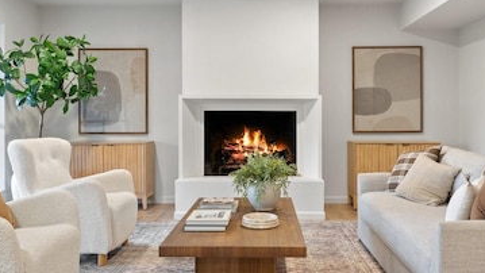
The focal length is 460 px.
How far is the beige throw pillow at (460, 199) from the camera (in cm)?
240.4
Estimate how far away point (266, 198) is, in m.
3.150
